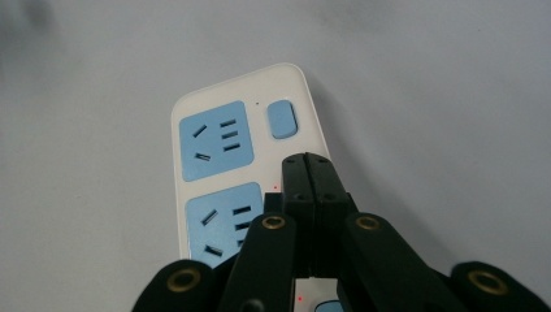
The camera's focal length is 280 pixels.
**How far should the jaws open to grab the blue switch button? In cm, please.**
1.1 cm

**Quick one: depth of the blue switch button?
A: 5.8 cm B: 2.7 cm C: 12.4 cm D: 1.3 cm**
C

**Depth of the power strip from the viewer?
A: 6.7 cm B: 12.8 cm**
B

